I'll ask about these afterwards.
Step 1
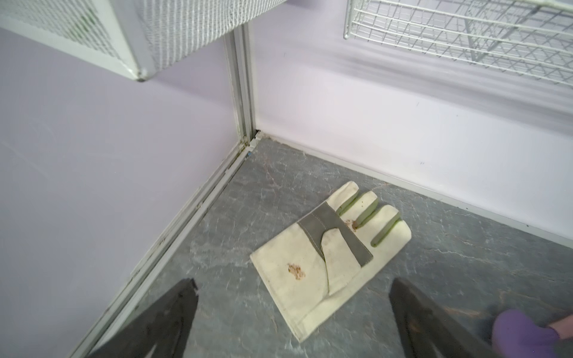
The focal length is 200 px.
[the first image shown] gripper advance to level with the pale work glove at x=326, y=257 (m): 0.170
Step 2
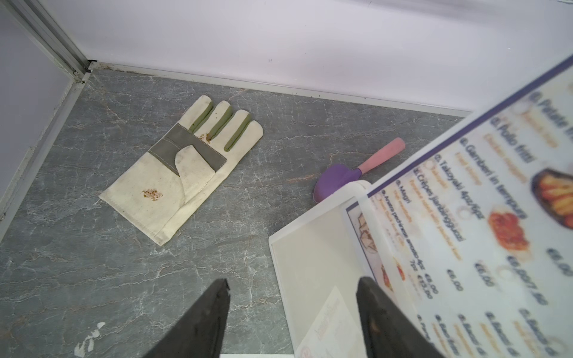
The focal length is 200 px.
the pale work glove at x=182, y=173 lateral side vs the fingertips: left
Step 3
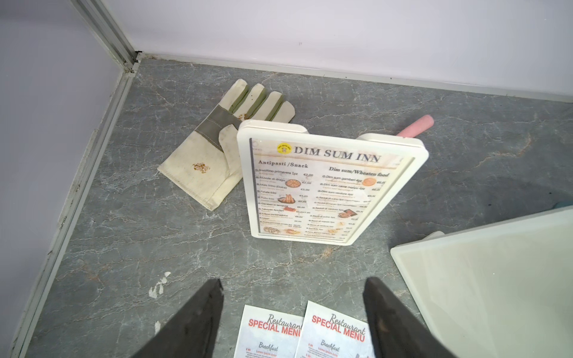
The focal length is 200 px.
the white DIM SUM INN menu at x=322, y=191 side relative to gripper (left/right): right
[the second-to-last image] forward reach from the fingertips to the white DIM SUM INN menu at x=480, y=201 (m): 0.022
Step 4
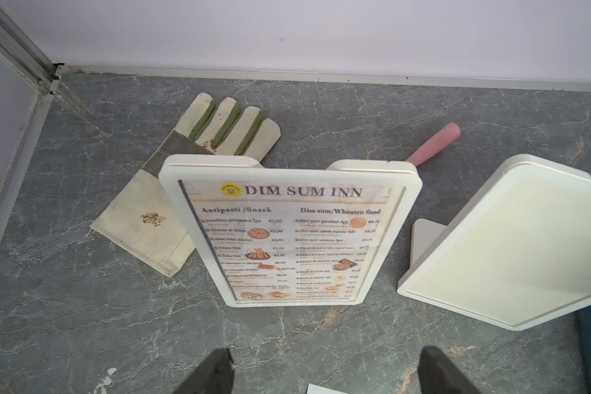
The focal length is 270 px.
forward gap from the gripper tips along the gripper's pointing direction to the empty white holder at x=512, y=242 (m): 0.132
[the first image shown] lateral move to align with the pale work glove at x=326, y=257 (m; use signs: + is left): -0.059
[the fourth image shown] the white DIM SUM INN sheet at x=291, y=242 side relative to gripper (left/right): left
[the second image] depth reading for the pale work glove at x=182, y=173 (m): 0.341
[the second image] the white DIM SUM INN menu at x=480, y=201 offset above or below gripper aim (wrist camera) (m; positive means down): -0.032
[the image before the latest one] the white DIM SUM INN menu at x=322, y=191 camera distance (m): 0.228
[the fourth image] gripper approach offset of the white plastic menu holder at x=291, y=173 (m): 0.097
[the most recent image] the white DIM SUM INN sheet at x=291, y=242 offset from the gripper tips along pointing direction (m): 0.127
